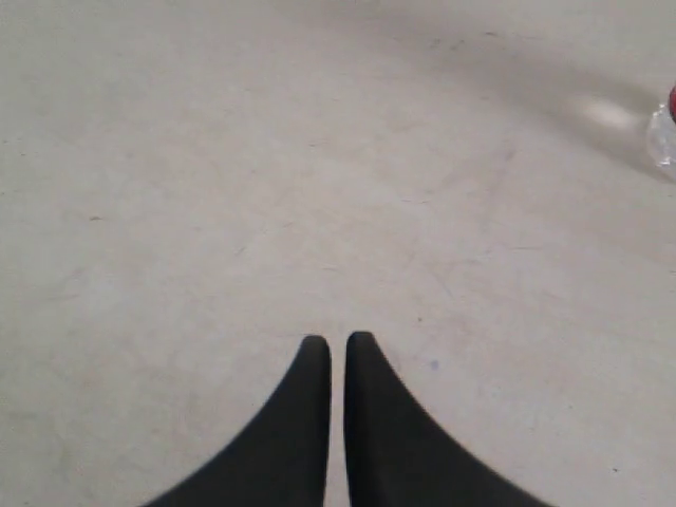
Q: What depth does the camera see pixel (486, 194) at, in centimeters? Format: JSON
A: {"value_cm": 31.4}
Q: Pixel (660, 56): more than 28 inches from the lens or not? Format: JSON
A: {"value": false}
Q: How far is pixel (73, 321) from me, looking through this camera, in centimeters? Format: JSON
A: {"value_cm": 29.8}
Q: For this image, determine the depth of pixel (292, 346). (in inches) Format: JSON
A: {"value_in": 11.0}
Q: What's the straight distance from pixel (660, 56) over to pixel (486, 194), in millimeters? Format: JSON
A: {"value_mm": 166}
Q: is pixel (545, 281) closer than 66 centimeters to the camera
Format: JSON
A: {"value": true}
